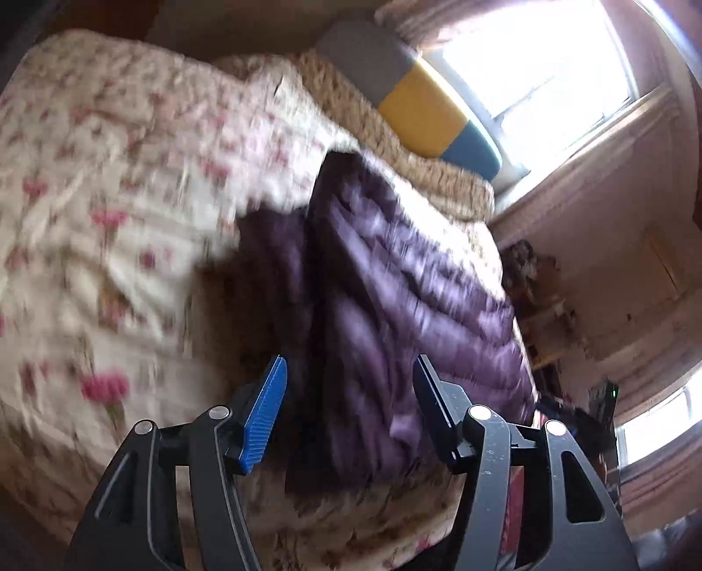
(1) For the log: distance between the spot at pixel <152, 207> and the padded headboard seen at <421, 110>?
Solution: ~112.0 centimeters
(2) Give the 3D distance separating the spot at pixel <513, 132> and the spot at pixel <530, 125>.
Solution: ~14.4 centimeters
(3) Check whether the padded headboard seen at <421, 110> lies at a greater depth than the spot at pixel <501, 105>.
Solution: no
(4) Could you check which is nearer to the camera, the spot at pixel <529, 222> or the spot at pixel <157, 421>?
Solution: the spot at pixel <157, 421>
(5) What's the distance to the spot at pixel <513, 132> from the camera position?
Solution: ~124.2 centimeters
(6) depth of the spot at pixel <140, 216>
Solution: ~15.5 centimeters
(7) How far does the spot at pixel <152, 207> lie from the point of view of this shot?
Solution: ~16.6 centimeters
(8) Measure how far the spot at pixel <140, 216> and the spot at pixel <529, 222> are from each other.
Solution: ~184.0 centimeters
